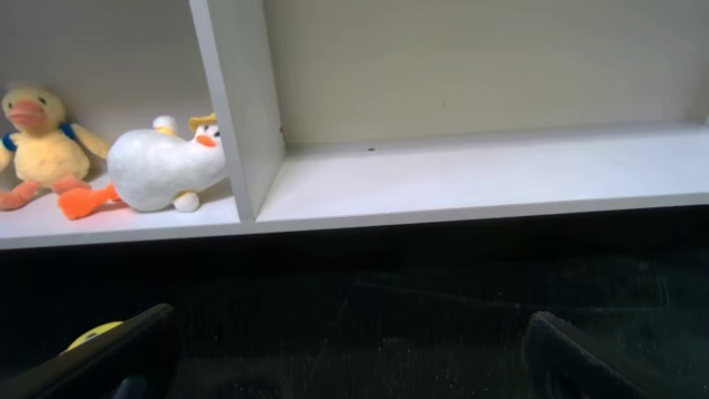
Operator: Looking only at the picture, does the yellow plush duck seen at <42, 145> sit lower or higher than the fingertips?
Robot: higher
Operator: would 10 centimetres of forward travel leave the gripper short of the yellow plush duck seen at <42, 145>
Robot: yes
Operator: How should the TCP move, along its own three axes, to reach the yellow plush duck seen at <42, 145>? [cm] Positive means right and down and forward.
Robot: (-33.2, 5.3, 28.3)
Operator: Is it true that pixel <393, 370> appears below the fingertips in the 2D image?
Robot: yes
